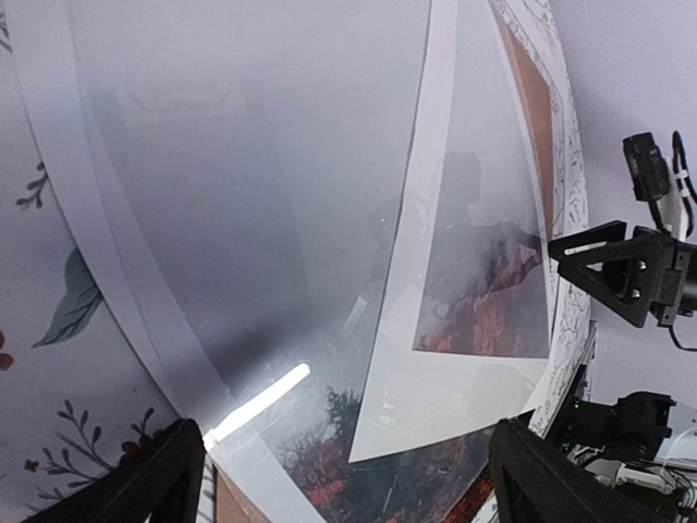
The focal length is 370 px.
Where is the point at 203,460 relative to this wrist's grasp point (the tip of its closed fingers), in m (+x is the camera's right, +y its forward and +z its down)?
(-0.043, 0.001, 0.009)

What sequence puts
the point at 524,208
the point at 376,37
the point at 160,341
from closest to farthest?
the point at 160,341
the point at 376,37
the point at 524,208

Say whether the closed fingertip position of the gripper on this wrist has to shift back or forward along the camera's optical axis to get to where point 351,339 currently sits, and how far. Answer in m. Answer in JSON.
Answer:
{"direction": "forward", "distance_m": 0.044}

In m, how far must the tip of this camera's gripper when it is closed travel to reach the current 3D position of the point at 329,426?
0.040

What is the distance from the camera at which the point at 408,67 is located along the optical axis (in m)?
0.158

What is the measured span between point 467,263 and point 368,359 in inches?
3.38

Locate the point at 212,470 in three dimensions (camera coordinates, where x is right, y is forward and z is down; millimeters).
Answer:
(-42, 99, 67)

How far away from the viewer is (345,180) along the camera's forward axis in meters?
0.133

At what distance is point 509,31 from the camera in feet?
0.846

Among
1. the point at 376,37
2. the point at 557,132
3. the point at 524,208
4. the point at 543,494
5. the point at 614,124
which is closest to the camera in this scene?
the point at 543,494

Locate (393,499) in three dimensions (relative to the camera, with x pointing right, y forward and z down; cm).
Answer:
(2.5, 16.2, 12.5)

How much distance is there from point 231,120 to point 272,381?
3.25 inches

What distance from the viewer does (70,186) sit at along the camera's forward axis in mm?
72

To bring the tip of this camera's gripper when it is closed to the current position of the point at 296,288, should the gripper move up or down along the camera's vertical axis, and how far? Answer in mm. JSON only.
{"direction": "up", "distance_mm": 41}

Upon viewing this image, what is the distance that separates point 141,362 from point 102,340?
12 millimetres

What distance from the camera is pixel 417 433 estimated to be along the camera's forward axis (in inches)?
6.75

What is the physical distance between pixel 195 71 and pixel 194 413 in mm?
99

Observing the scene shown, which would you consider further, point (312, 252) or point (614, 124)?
point (614, 124)

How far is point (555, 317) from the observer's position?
342mm

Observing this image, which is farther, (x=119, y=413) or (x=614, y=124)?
(x=614, y=124)

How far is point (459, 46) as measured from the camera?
0.192m

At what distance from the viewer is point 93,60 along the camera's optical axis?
0.072m

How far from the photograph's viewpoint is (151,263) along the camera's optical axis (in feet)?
0.289

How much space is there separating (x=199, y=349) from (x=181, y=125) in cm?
6.3

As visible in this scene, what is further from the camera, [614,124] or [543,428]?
[614,124]

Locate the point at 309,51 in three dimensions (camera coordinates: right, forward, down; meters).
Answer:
(-0.013, 0.120, -0.074)

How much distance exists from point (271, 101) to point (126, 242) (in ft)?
0.205
